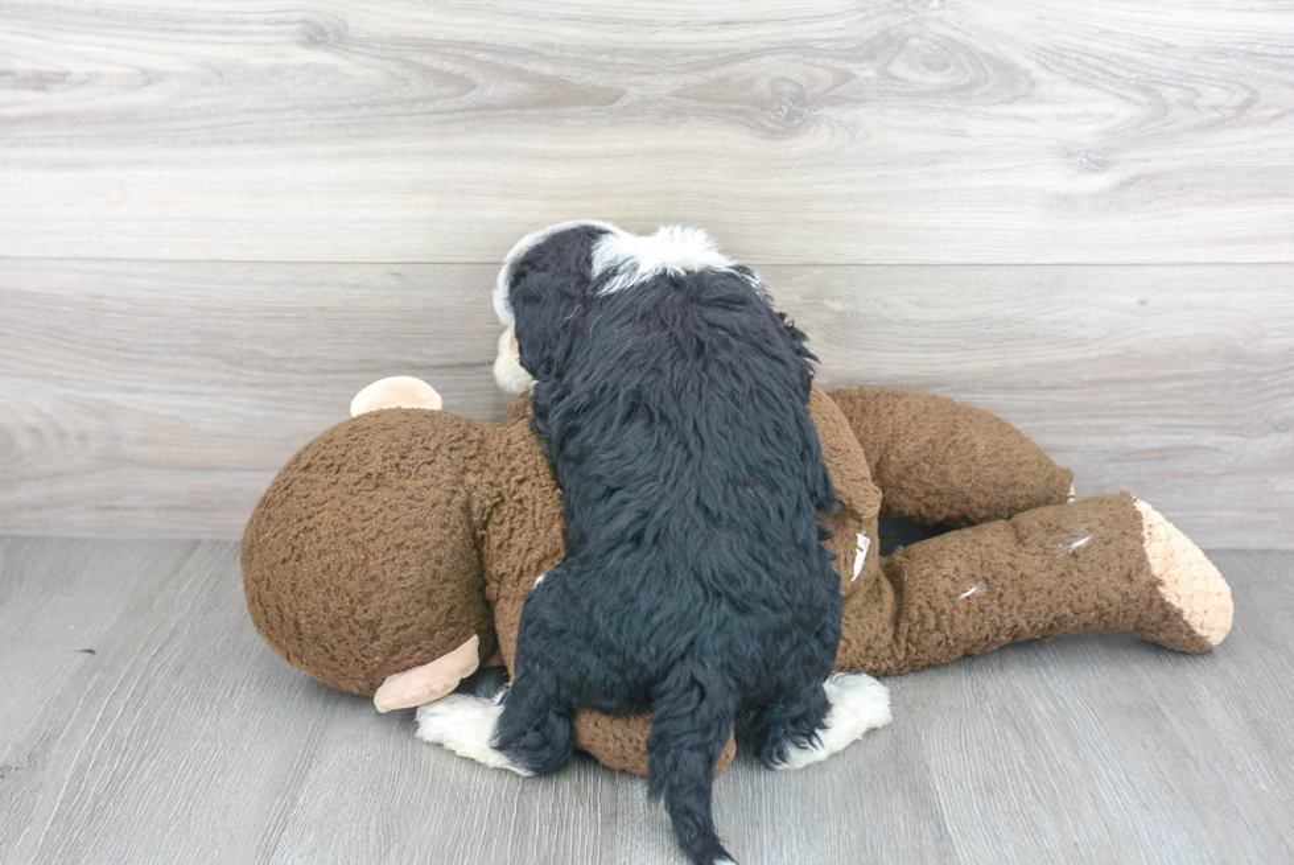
Determine the physical width of the brown teddy bear at (487, 528).
23.7 cm.

Tell me the actual length of the brown teddy bear at (487, 528).
62.0 cm.

What distance is the brown teddy bear at (487, 528) from the camera at?
90.9 cm.

